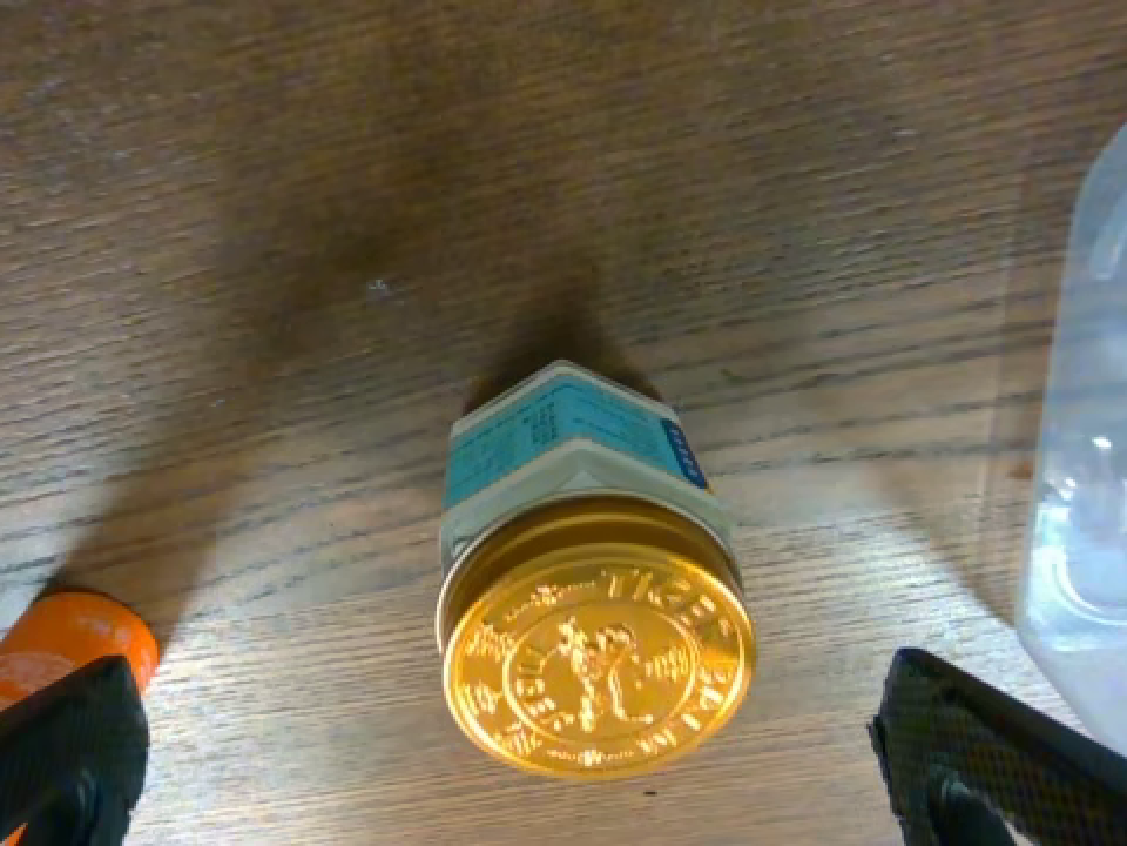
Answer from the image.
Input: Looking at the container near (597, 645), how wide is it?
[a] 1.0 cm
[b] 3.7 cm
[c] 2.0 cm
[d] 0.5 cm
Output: b
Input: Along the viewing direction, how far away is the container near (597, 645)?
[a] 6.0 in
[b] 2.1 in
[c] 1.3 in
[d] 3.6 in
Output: d
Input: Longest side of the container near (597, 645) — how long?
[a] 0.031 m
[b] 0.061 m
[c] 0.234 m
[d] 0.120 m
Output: b
